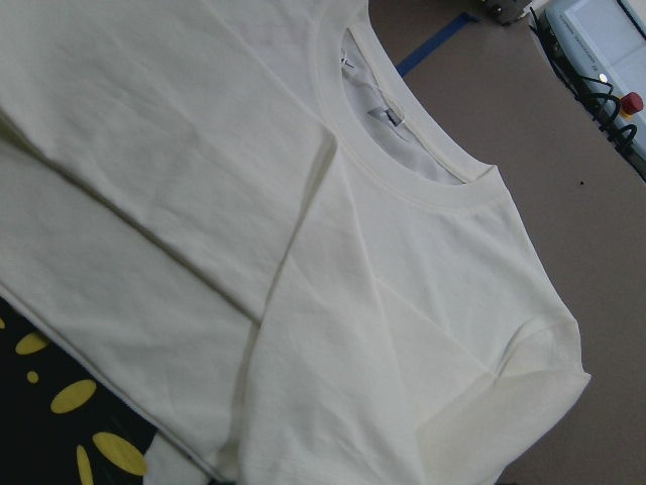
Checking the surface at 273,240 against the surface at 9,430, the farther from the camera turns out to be the surface at 273,240.
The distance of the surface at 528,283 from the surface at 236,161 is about 23.7 cm.
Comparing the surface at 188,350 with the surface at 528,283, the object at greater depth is the surface at 528,283.
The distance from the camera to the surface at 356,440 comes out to 26.2 cm.
